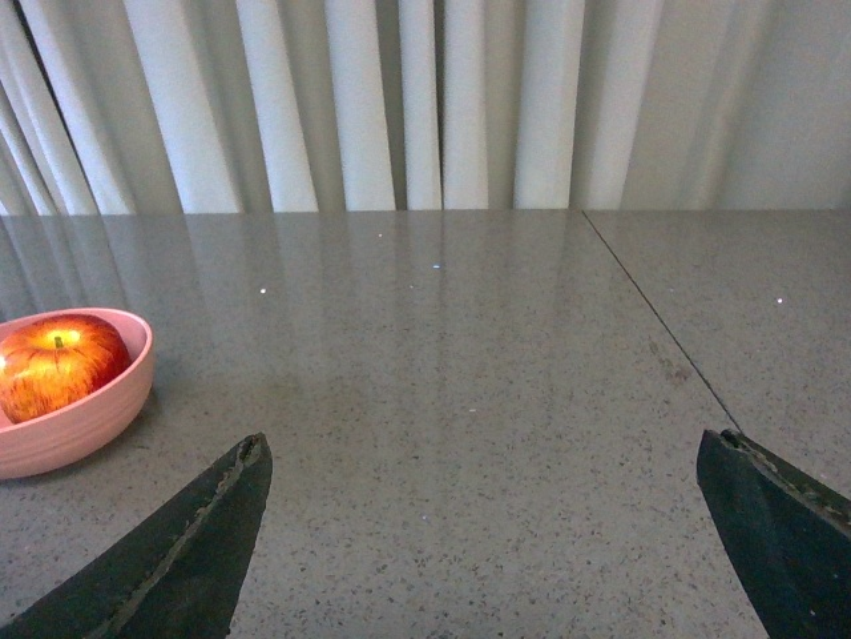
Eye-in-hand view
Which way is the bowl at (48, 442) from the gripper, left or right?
left
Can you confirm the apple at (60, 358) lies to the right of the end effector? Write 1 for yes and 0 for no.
0
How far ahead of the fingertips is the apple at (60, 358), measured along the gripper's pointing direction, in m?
0.187 meters ahead.
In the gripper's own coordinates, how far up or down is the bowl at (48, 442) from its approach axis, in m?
The gripper's vertical error to the bowl at (48, 442), expressed in its own frame, is 0.129 meters down.
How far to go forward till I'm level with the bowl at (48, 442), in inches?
5.5 inches more.
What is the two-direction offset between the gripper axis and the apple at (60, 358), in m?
Shift 0.229 meters to the left and 0.106 meters down.
